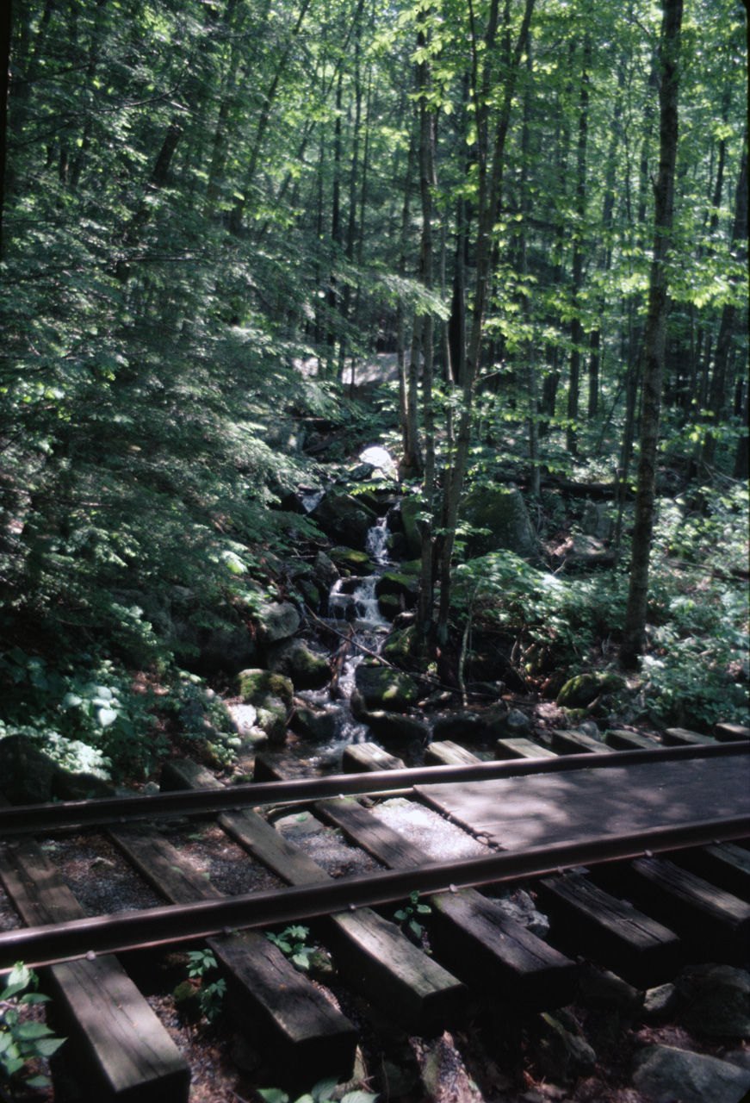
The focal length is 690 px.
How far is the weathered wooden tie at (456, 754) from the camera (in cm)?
523.4
